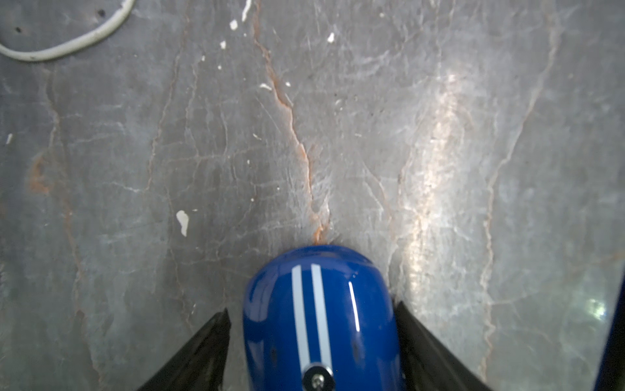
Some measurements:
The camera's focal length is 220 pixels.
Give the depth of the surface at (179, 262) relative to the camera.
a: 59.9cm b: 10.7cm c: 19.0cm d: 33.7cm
b
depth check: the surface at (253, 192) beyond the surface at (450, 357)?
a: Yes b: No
a
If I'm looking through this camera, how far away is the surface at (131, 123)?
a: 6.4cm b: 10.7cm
b
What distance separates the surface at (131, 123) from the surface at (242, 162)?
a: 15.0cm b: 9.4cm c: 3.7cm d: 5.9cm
d
